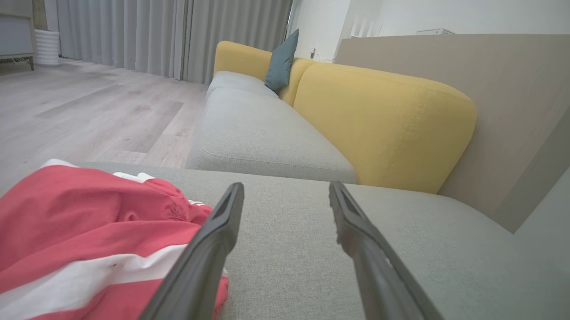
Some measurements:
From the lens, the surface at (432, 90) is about six hundred forty-seven millimetres away.
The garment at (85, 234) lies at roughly one hundred sixty millimetres from the camera.
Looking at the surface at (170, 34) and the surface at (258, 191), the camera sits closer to the surface at (258, 191).
